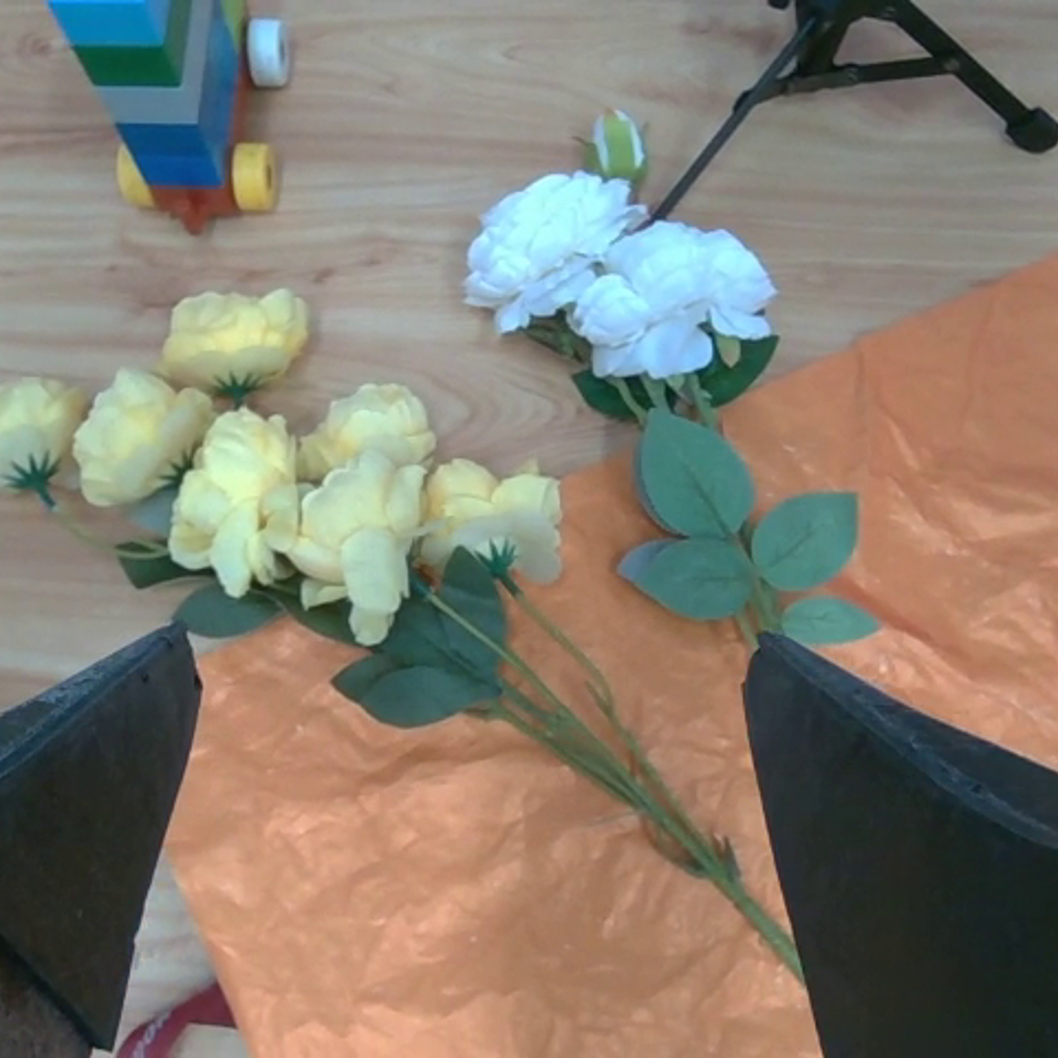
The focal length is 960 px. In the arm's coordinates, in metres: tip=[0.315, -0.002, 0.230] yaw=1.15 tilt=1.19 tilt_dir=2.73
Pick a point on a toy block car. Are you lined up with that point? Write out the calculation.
Toy block car: at (173, 56)
Spot straight below the gripper: (485, 756)
Error right in the image ≈ -0.108 m
Error up in the image ≈ 0.227 m
Image right, in the arm's axes = (cos(yaw), sin(yaw)) = (cos(1.15), sin(1.15)) = (0.408, 0.913)
Image up, in the arm's axes = (-sin(yaw), cos(yaw)) = (-0.913, 0.408)
Move = error right × image right + error up × image up = -0.108 × (0.408, 0.913) + 0.227 × (-0.913, 0.408) = (-0.251, -0.006) m
Goal = tip + move = (0.315, -0.002) + (-0.251, -0.006) = (0.064, -0.008) m
Length of the move = √((-0.251)² + (-0.006)²) = 0.251 m
Lined up (within 0.02 m)? 0.251 ≥ 0.02, so no
